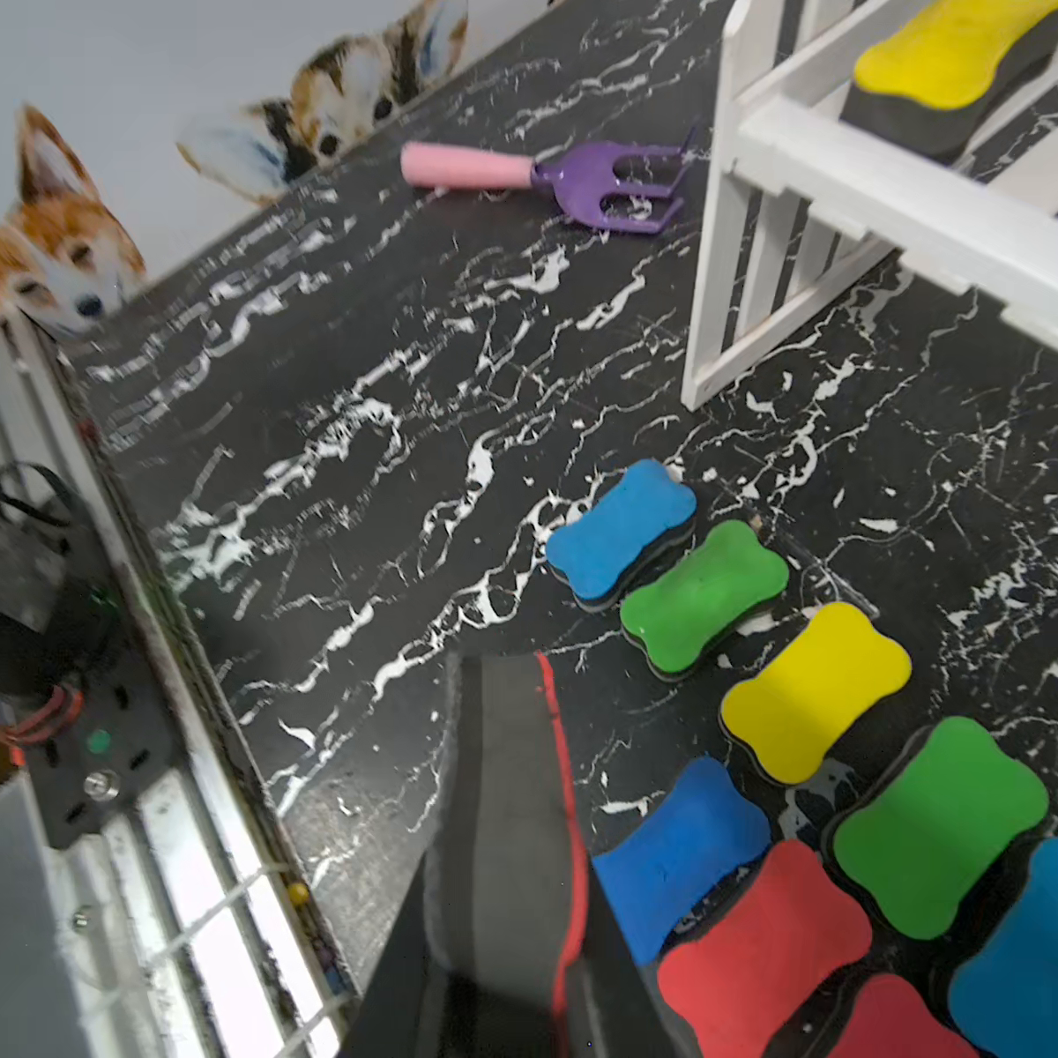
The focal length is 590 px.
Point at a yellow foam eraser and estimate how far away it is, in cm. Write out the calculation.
Pixel: (844, 666)
Edges: (753, 751), (875, 630)
Span in pixels = sqrt((875 - 753)^2 + (751 - 630)^2) = 172 px
True span ≈ 6.8 cm
Depth = focal length * true span / span in pixels = 590 * 6.8 / 172 = 23.3 cm
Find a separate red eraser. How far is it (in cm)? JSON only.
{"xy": [738, 979], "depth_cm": 19.8}
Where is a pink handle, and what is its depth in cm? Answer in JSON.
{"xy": [432, 163], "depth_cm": 43.6}
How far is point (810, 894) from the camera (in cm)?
20.4
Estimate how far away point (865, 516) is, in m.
0.277
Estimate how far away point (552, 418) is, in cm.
33.7
